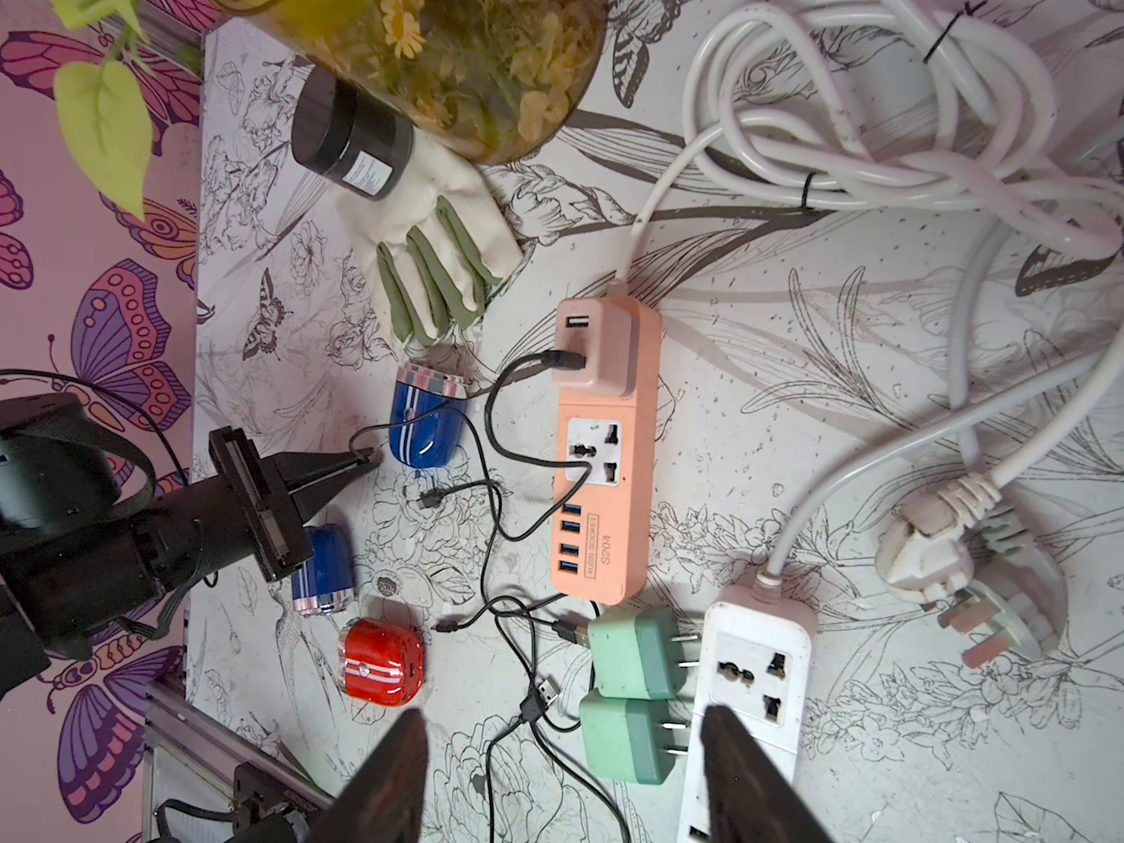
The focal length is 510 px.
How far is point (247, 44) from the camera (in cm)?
52.9
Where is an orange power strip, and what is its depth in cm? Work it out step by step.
Pixel: (604, 488)
Opposite edges: (556, 446), (653, 452)
Span in pixels = √((653 - 556)² + (452 - 446)²) = 97 px
Actual span ≈ 5.6 cm
Depth = focal length · actual span / span in pixels = 510 · 5.6 / 97 = 29.4 cm
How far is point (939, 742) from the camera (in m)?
0.232
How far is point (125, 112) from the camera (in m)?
0.174
